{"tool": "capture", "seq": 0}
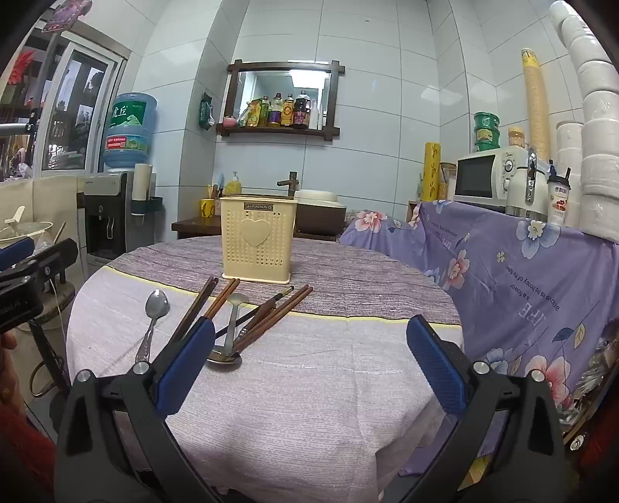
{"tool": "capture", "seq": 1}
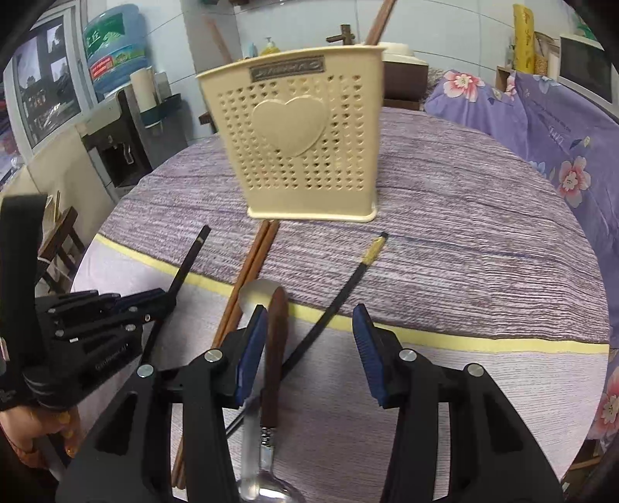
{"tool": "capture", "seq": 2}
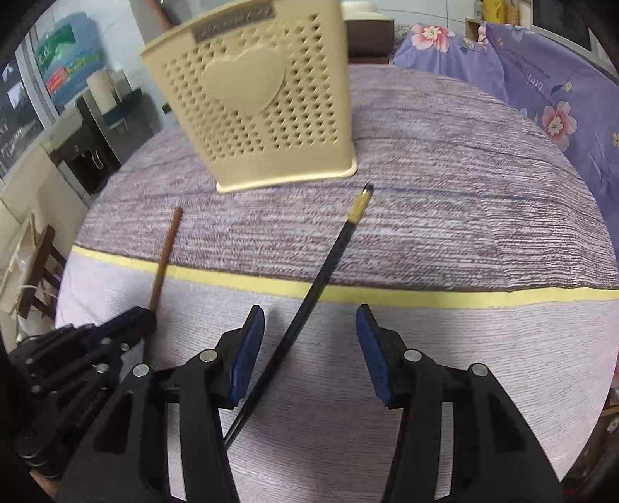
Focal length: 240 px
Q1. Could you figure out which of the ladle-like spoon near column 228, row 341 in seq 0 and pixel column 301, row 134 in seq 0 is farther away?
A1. Pixel column 301, row 134 in seq 0.

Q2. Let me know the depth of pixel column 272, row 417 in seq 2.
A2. Approx. 4.0 inches.

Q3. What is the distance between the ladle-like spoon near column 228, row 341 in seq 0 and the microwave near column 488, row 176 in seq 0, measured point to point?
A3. Approx. 42.0 inches.

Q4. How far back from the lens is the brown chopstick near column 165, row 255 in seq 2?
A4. Approx. 7.2 inches.

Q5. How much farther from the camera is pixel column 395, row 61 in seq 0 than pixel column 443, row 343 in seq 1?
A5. 42.0 inches.

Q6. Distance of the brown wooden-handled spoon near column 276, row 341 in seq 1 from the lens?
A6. Approx. 5.6 inches.

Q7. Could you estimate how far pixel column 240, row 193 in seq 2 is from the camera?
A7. Approx. 8.1 inches.

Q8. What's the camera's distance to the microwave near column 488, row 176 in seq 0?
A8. Approx. 29.8 inches.

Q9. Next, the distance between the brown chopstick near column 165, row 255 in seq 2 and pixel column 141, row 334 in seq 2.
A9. Approx. 3.2 inches.

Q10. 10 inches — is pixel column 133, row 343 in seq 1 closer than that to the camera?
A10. Yep.

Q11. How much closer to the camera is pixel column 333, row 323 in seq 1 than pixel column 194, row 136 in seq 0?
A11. 36.9 inches.

